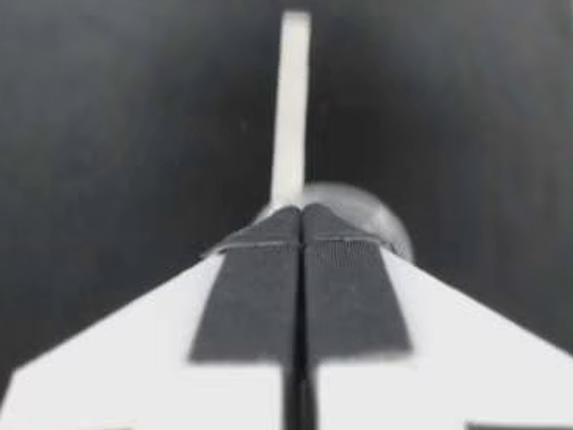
3D distance between the spot at pixel (536, 181) and the spot at pixel (107, 5): 153 mm
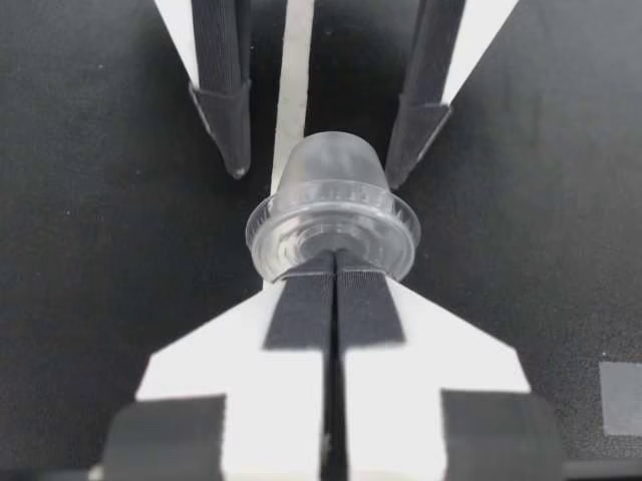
3D distance between the spot at pixel (493, 210) and the spot at pixel (200, 231): 91 mm
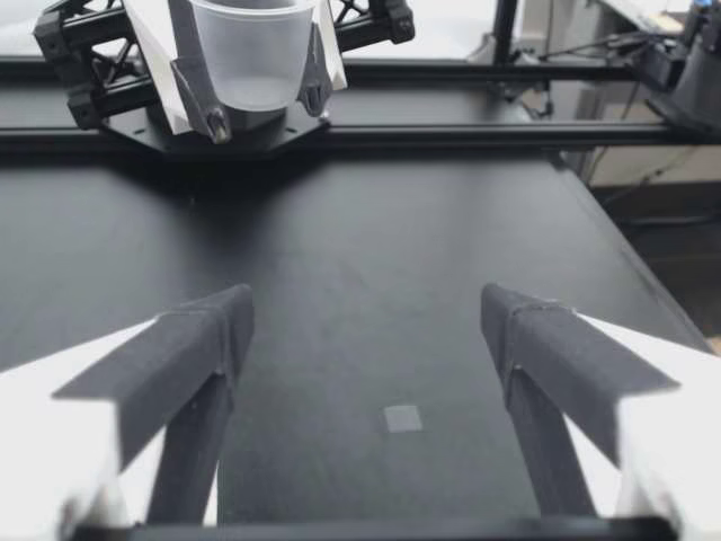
3D distance between the spot at pixel (64, 188) and the spot at pixel (361, 63): 350 mm
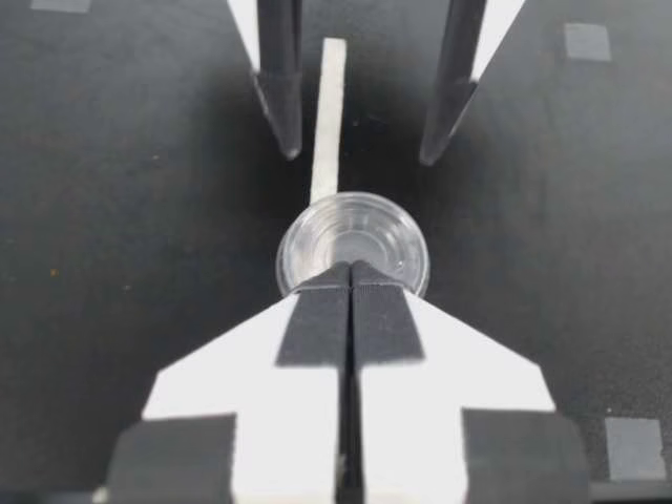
3D distance between the spot at pixel (606, 444) and the spot at pixel (82, 422): 165 mm
